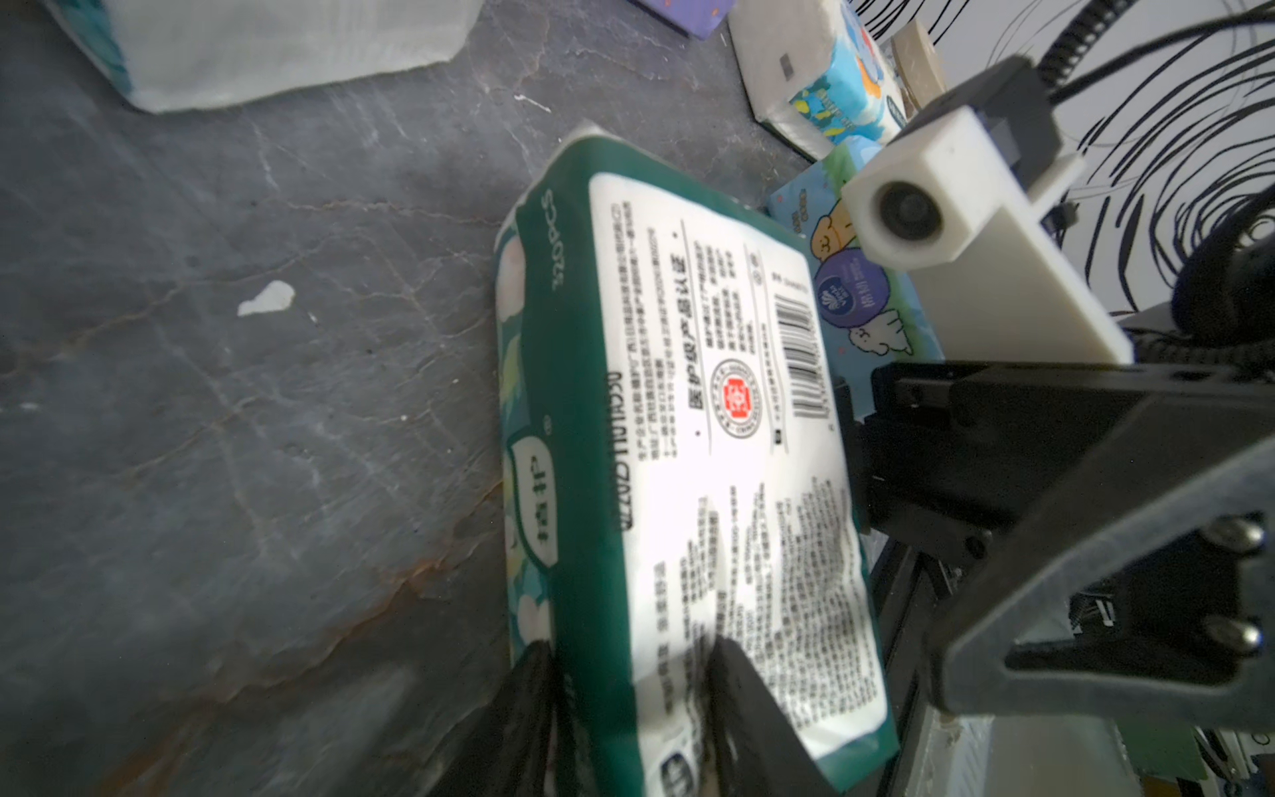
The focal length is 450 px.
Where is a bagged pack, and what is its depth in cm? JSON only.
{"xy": [679, 510], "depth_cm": 8.9}
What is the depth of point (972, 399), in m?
0.141
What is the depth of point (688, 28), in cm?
25.0
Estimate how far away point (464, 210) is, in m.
0.136
